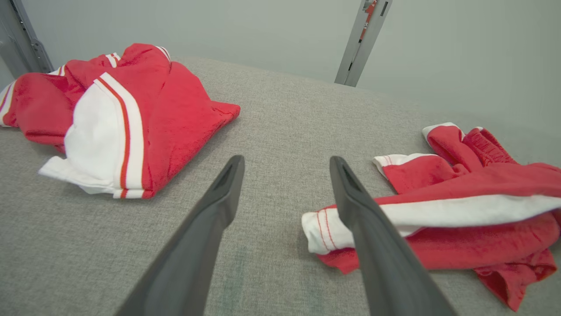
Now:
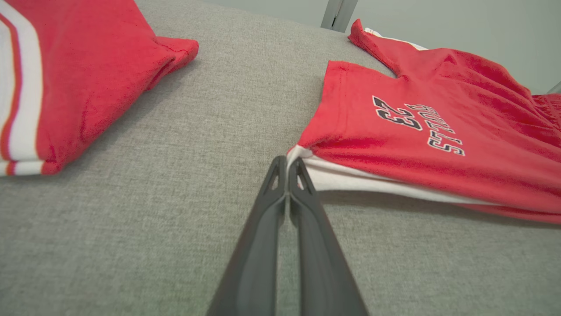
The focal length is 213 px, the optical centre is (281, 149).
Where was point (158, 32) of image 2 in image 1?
[210, 96]
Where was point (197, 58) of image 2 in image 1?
[238, 116]
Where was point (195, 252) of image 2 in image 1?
[236, 256]
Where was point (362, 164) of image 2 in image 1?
hidden
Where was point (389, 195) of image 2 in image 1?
hidden
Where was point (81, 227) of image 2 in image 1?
[164, 234]
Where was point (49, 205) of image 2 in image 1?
[143, 219]
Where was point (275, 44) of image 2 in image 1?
[296, 103]
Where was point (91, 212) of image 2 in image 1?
[170, 225]
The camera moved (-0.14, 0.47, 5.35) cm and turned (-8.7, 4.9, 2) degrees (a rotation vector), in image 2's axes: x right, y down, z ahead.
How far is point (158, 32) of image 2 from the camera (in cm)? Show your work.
Same point in image 1: (210, 96)
Lens distortion: small
With the camera's turn undone = (210, 96) rotated by (8.7, -4.9, -2) degrees = (182, 61)
Parallax in y = 61 - 32 = 29 px
Pixels from centre = 61 - 149 = -88 px
Depth = (focal length * move down - pixels from centre * move ahead) / parallax = (213 * 0.47 - (-88) * 5.35) / 29 = (100.11 - (-470.8)) / 29 = 570.91 / 29 = 19.7 cm
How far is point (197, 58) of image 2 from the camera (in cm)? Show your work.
Same point in image 1: (238, 116)
Lens distortion: small
With the camera's turn undone = (238, 116) rotated by (8.7, -4.9, -2) degrees = (215, 83)
Parallax in y = 83 - 58 = 25 px
Pixels from centre = 83 - 149 = -66 px
Depth = (focal length * move down - pixels from centre * move ahead) / parallax = (213 * 0.47 - (-66) * 5.35) / 25 = (100.11 - (-353.1)) / 25 = 453.21 / 25 = 18.1 cm
